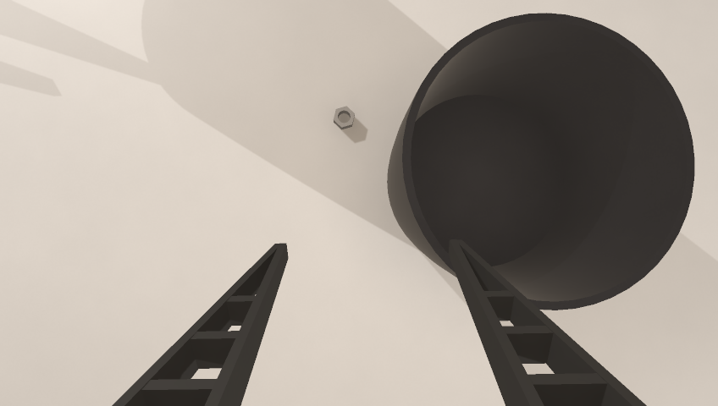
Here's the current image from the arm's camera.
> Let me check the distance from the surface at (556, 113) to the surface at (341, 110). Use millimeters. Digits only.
101
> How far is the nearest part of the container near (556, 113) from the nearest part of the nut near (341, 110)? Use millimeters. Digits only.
23
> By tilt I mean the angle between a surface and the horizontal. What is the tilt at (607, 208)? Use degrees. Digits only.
87
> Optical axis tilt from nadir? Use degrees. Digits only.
4
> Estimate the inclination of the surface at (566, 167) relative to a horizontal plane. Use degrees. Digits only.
84
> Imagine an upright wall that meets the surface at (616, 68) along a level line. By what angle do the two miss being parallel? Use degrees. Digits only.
1
